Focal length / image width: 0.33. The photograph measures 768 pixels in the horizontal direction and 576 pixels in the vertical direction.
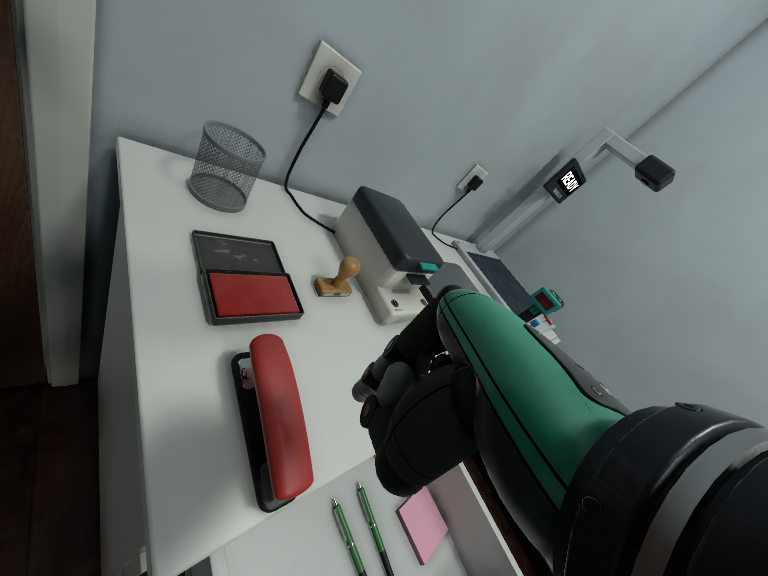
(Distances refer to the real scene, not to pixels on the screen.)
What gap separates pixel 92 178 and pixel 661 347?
168.3 cm

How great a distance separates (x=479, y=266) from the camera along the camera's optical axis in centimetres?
100.0

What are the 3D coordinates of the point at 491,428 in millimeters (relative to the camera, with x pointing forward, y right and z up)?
(76, 29, -38)

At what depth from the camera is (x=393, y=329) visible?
50.4 centimetres

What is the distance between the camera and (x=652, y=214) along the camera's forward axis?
1.087 metres

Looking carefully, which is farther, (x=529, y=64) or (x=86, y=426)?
(x=86, y=426)

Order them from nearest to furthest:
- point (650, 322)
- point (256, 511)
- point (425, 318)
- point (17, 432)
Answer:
point (425, 318), point (256, 511), point (17, 432), point (650, 322)

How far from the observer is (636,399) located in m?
1.110

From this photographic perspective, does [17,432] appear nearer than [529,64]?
No

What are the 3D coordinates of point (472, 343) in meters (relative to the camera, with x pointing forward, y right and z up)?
(0.099, 0.031, -0.020)

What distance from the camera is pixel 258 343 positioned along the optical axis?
0.873 feet

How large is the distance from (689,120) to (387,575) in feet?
5.355

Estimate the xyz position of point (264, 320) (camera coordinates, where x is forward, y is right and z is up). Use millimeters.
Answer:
(346, -148, -40)

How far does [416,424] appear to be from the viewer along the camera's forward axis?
96 mm

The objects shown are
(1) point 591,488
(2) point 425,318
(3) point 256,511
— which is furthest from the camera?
(3) point 256,511

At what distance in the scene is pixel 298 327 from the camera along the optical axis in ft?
1.243

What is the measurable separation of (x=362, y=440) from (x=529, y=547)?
5.394 ft

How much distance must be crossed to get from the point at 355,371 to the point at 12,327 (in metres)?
0.758

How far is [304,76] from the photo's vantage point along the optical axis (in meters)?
0.452

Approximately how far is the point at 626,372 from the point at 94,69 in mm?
1668

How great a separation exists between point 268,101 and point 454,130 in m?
0.440

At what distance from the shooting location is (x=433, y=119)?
0.639m

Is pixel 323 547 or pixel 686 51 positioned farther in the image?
pixel 686 51
